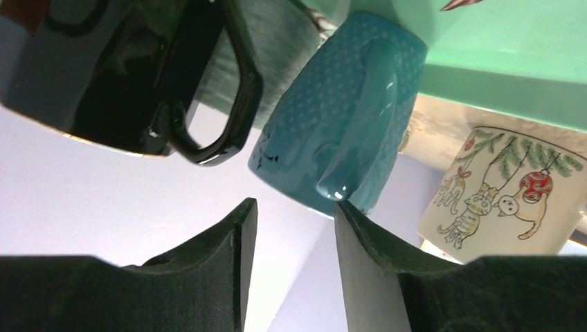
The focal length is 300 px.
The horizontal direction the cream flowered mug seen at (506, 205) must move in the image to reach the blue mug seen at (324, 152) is left.
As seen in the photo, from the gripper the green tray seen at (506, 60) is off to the right.
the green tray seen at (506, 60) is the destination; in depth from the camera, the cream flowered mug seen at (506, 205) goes closer
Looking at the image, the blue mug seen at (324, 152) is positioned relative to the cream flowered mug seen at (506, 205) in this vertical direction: up.
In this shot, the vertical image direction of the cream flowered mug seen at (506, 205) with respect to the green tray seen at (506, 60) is down.
